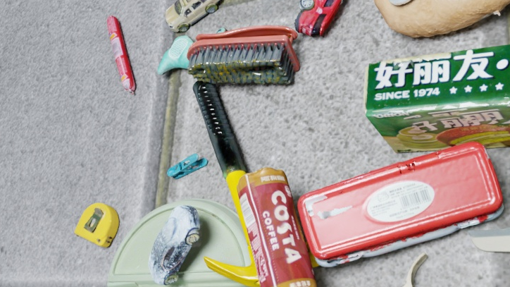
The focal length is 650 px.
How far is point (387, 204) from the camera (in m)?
0.642
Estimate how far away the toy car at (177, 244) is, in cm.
76.3
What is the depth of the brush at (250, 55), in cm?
82.2
